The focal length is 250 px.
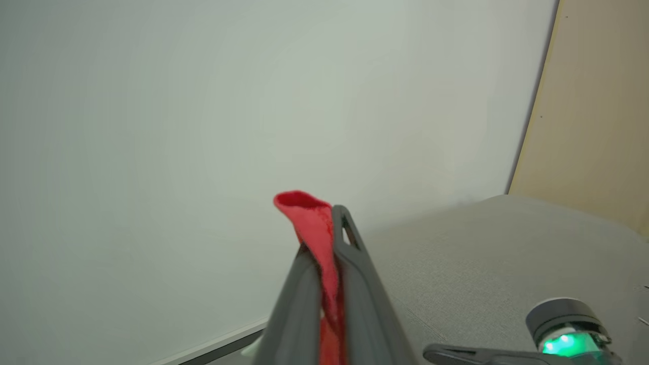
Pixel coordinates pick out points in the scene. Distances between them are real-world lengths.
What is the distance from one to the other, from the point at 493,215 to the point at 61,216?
3.747ft

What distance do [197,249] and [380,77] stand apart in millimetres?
666

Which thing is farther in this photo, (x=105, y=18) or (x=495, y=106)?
(x=495, y=106)

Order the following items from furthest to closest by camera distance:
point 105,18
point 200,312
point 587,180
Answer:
point 587,180
point 200,312
point 105,18

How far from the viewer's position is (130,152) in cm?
45.2

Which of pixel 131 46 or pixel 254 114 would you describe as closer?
pixel 131 46

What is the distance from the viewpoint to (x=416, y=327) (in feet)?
1.506

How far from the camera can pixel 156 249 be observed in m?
0.524

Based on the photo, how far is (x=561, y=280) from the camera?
52.1cm

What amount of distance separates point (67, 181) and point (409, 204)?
0.952m

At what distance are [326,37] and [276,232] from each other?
510 millimetres

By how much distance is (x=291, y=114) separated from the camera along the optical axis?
1.978 feet

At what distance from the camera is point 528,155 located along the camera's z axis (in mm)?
1223

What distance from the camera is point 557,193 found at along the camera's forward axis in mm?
1151

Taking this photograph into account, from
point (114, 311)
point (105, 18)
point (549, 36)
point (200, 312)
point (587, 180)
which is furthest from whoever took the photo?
point (549, 36)

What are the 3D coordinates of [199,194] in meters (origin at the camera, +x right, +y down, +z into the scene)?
(-0.277, 0.004, 0.541)

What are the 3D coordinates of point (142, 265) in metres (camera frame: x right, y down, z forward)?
(-0.390, 0.156, 0.516)

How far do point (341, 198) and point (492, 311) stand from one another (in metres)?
0.457

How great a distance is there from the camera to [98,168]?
1.417 ft

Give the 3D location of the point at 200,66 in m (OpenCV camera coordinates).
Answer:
(-0.242, -0.244, 0.472)

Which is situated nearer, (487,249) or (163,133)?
(163,133)

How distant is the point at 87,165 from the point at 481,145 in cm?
134.9

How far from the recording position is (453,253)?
62.6 cm
